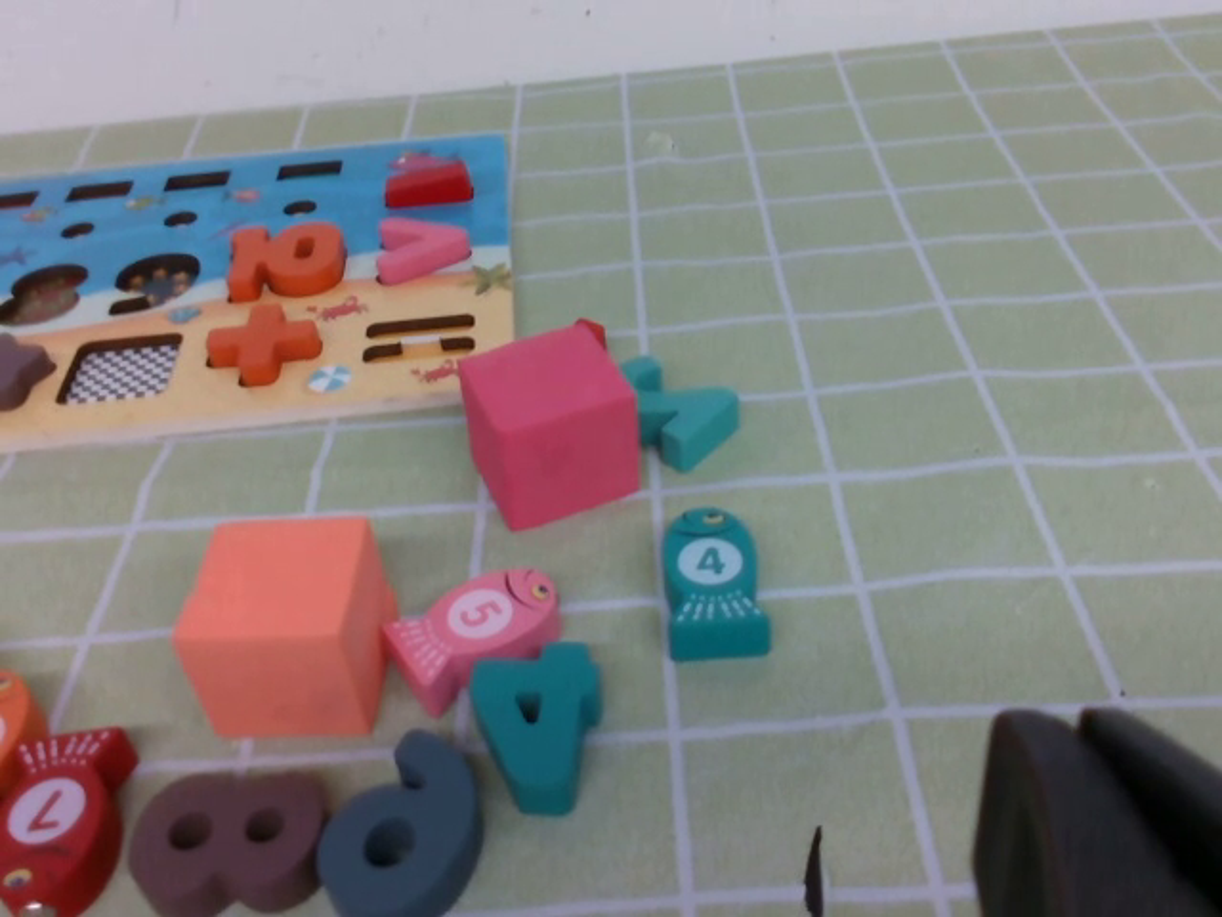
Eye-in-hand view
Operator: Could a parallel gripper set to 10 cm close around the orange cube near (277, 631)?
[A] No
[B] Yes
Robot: B
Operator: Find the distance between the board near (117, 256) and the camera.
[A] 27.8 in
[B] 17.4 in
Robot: B
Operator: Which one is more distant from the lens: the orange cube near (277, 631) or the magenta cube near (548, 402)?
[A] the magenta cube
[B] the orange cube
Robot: A
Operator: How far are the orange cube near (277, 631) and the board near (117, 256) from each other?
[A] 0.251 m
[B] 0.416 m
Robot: A
